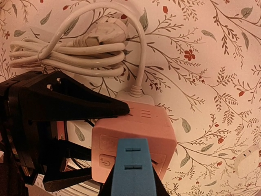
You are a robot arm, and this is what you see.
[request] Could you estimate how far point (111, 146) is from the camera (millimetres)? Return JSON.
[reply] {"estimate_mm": 90}
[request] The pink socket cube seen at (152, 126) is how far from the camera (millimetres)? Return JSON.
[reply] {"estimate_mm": 101}
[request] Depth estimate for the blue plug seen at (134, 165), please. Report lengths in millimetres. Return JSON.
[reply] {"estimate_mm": 66}
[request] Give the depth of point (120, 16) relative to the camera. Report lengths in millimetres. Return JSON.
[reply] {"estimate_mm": 146}
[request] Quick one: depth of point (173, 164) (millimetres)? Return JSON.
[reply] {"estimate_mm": 201}
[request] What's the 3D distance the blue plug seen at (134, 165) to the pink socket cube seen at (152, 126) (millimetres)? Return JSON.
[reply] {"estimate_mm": 40}
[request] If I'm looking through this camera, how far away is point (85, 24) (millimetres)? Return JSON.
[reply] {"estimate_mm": 151}
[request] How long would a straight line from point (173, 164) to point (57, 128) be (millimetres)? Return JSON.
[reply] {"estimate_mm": 181}
